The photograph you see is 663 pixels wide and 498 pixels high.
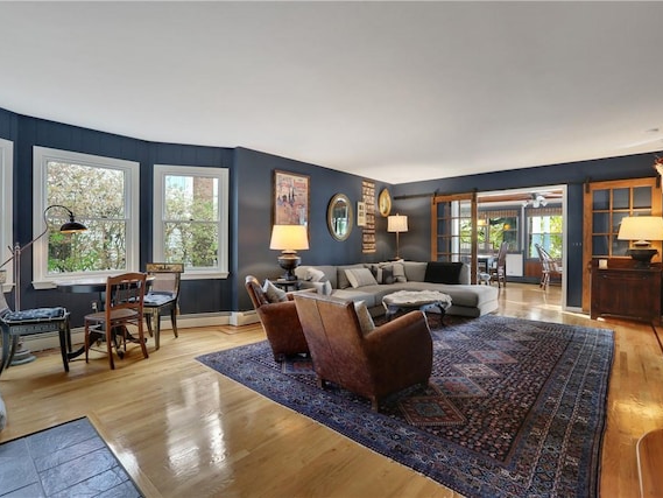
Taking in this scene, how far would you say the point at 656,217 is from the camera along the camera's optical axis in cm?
446

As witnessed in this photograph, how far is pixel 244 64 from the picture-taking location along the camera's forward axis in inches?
97.4

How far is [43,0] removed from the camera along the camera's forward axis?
1.83 meters

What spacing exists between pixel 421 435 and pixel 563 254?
4977mm

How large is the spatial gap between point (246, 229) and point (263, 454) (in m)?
3.34

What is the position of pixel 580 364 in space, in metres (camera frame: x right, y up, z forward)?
(2.28, -1.05, 3.20)

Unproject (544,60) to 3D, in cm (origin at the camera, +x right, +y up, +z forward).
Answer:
(145, 129, 239)

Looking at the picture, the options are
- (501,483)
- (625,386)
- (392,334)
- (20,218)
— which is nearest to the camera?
(501,483)

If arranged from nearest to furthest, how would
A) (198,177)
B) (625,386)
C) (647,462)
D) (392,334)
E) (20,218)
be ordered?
(647,462)
(392,334)
(625,386)
(20,218)
(198,177)

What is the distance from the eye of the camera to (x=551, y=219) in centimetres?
944

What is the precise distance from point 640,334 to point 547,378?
239cm

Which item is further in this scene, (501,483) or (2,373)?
(2,373)

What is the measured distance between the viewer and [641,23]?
2.00 meters

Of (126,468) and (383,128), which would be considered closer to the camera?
(126,468)

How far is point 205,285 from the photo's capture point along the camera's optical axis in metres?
4.70

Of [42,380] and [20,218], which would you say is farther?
[20,218]

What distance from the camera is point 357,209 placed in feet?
22.0

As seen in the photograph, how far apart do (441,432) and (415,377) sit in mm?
473

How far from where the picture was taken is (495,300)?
18.4ft

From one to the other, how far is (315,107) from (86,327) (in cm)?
296

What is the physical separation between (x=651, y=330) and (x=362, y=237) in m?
4.39

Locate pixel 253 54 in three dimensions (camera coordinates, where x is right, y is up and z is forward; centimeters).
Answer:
(-52, 130, 233)

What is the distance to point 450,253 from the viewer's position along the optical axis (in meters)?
6.96
